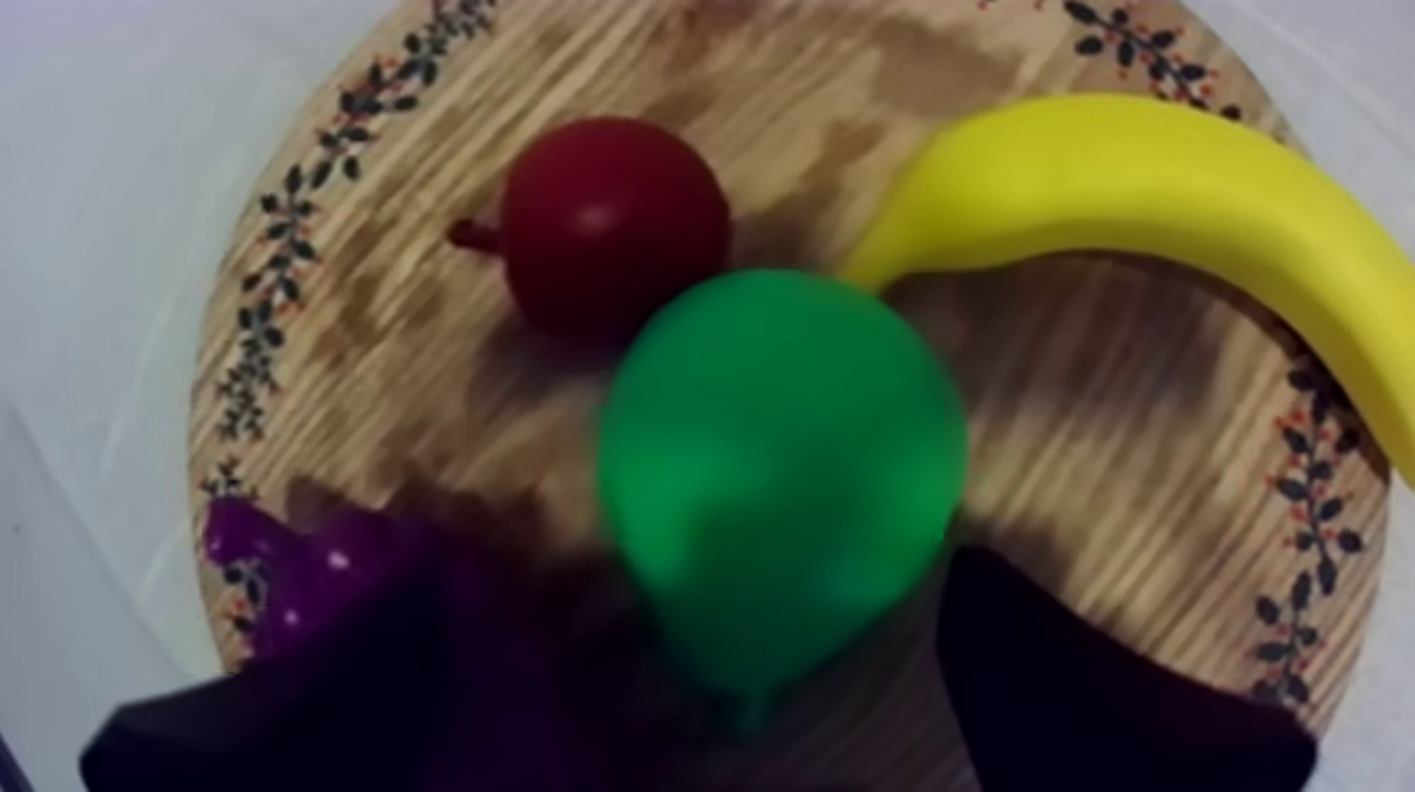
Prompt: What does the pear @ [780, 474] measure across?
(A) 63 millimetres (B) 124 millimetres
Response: A

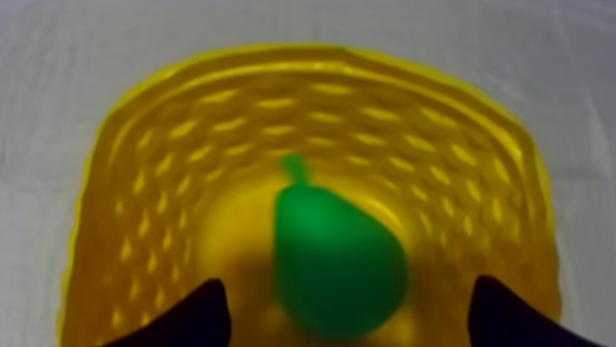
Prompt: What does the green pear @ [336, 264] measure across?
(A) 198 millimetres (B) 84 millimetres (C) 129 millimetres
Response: B

